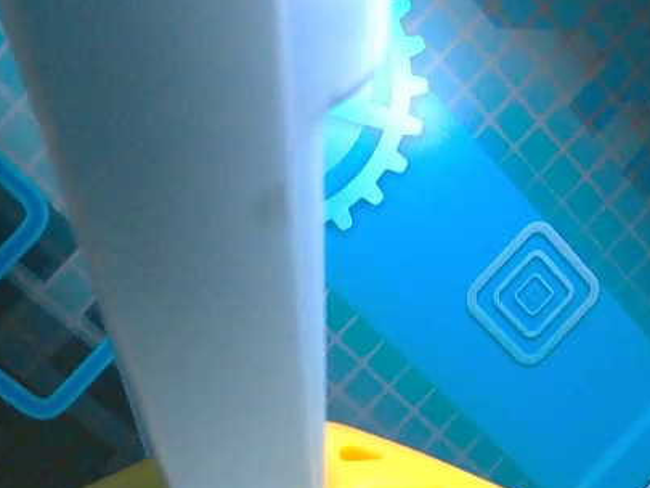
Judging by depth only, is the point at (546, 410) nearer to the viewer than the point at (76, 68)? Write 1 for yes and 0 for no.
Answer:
0
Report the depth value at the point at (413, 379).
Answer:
~618 millimeters
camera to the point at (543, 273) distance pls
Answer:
~636 millimeters
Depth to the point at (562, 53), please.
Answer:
~597 millimeters
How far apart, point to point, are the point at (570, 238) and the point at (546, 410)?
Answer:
~179 millimeters
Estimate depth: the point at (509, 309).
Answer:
~634 millimeters
